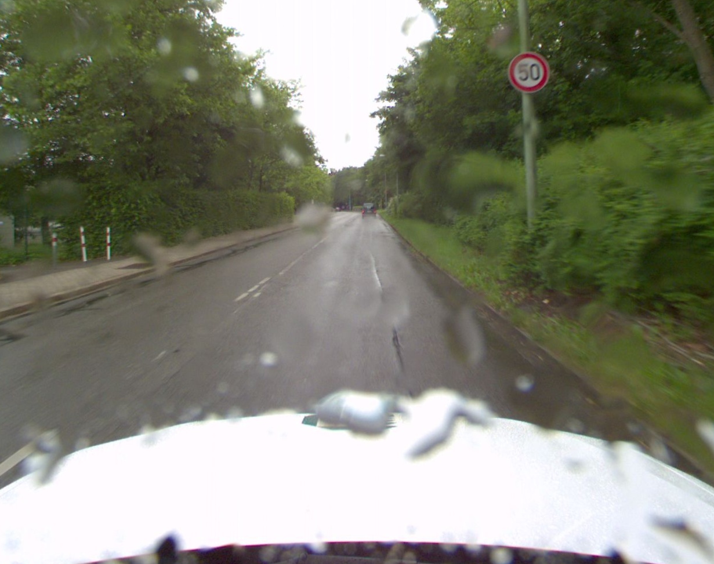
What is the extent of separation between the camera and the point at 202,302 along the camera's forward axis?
29.6ft

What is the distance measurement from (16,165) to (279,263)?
1213 centimetres

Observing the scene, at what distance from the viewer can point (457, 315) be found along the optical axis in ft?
25.5

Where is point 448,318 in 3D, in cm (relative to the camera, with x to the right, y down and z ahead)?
(120, 45, 774)

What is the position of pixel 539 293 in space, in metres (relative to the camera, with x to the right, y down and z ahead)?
(2.50, 0.11, 7.97)

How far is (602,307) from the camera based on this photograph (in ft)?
21.3

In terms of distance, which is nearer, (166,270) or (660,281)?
(660,281)

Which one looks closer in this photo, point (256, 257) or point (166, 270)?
point (166, 270)

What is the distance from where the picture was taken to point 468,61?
7.99m

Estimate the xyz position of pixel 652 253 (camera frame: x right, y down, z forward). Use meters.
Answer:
(2.68, -0.29, 5.22)

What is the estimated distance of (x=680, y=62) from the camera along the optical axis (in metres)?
15.7

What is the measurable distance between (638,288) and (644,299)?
13cm

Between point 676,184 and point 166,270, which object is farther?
point 166,270

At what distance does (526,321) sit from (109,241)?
581 inches

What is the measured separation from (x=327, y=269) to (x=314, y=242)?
9177 mm

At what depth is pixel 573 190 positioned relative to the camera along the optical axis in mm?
7619

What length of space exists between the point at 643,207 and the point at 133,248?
17213mm

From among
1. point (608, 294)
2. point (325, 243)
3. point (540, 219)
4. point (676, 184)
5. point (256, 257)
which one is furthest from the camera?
point (325, 243)

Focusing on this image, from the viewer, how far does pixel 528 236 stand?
320 inches

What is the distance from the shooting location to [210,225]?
1060 inches

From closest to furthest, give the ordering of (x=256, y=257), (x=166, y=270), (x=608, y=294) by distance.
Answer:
(x=608, y=294)
(x=166, y=270)
(x=256, y=257)

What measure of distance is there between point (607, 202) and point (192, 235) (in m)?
20.2

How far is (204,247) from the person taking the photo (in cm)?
2074
